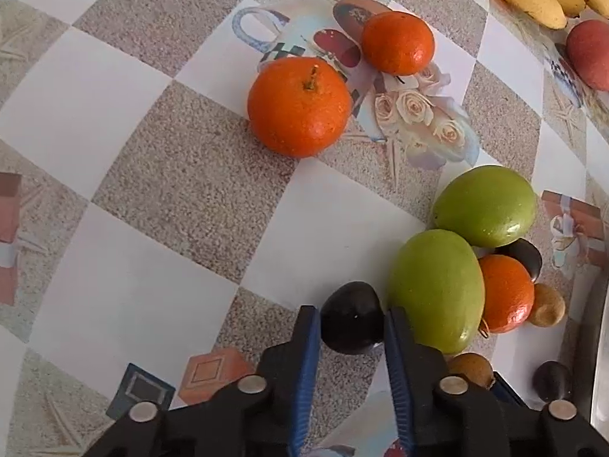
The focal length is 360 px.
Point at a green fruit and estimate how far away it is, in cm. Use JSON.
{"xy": [436, 291], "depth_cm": 12.5}
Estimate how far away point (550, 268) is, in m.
0.206
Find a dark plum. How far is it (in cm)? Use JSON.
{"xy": [352, 326], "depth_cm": 12.5}
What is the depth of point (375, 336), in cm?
12.8
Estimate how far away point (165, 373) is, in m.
0.110
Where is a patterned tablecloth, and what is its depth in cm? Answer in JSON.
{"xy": [154, 184], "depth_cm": 12.2}
